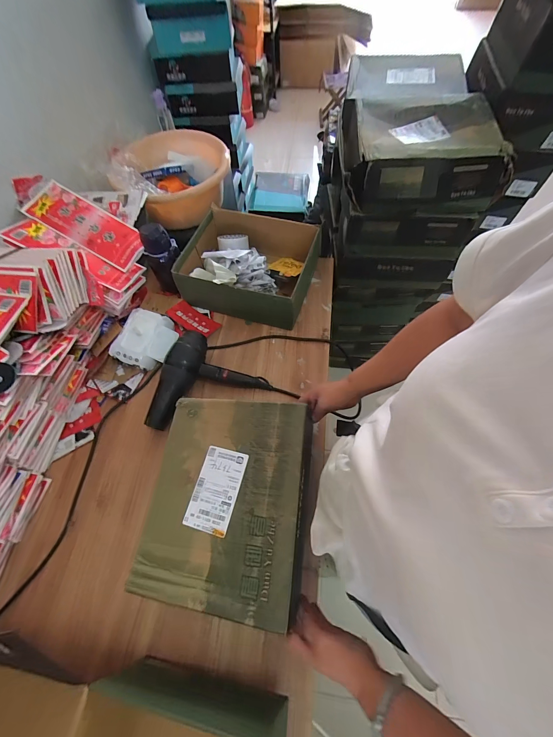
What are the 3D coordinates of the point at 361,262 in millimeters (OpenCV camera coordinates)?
(256, -322, 899)

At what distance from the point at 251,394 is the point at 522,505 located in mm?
590

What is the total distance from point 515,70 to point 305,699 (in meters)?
1.349

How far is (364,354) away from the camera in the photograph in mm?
1394

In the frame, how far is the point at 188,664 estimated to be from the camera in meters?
0.492

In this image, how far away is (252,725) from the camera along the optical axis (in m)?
0.365

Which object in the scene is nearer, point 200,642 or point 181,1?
point 200,642

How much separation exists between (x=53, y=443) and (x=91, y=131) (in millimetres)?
1305

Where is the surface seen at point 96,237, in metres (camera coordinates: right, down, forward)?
(-0.458, -0.334, 0.755)

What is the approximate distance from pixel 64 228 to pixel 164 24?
3.357 feet

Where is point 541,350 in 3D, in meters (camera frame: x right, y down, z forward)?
(0.166, -0.011, 0.186)

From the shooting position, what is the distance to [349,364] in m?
1.484

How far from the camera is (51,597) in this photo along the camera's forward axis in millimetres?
544

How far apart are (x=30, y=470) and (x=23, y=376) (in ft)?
0.688

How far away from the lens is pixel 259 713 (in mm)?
387

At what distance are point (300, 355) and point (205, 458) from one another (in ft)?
1.165

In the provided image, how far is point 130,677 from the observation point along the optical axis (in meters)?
0.424

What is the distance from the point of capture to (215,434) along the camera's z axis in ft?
1.762

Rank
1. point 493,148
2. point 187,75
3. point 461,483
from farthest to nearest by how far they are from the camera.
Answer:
point 187,75 → point 493,148 → point 461,483

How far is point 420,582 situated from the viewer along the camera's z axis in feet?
0.659

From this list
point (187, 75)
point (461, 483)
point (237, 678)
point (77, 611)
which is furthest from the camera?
point (187, 75)

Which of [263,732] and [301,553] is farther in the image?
[301,553]

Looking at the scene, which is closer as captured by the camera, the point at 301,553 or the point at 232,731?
the point at 232,731
